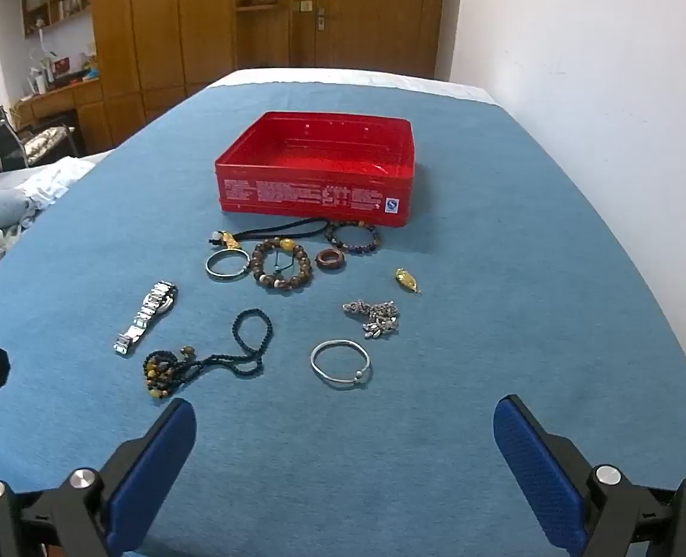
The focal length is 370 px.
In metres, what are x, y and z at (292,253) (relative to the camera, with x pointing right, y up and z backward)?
(-0.055, 0.028, -0.401)

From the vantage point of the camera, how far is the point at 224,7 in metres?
1.734

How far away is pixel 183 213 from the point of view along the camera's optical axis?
45.9 centimetres

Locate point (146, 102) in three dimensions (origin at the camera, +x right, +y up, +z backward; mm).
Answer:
(-1417, 1286, -2157)

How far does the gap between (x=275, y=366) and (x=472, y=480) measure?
17.9 centimetres

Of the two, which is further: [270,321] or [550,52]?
[550,52]

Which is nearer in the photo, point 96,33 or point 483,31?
point 483,31

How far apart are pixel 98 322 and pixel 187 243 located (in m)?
0.145

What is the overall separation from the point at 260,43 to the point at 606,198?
7.937 feet

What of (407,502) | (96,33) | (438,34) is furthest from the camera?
(438,34)

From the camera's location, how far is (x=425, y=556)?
0.595 ft

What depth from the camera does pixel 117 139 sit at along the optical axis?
2.336 meters

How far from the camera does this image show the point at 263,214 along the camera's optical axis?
460 mm

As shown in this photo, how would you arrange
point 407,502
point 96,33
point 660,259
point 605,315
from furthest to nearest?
point 96,33 > point 660,259 > point 605,315 > point 407,502

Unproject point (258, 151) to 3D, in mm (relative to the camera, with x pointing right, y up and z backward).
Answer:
(-140, 212, -575)

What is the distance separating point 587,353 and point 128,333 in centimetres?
45.3

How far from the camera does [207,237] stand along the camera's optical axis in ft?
1.375

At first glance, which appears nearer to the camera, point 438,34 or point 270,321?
point 270,321

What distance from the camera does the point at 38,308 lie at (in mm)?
321

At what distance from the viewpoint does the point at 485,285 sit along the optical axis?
37.6cm

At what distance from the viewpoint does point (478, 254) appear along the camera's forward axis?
1.369ft

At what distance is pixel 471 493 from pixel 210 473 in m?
0.184

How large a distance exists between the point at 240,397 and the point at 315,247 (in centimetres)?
19.7
